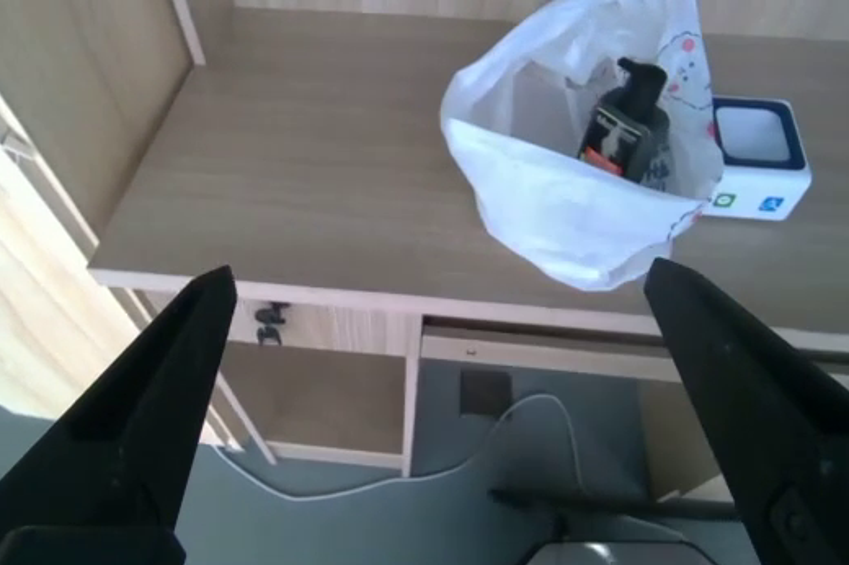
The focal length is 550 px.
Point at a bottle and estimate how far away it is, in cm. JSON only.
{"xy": [626, 133], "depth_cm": 49.0}
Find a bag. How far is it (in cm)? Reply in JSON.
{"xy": [590, 222], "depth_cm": 45.1}
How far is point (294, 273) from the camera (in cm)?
49.9
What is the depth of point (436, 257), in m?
0.513
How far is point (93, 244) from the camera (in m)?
0.569
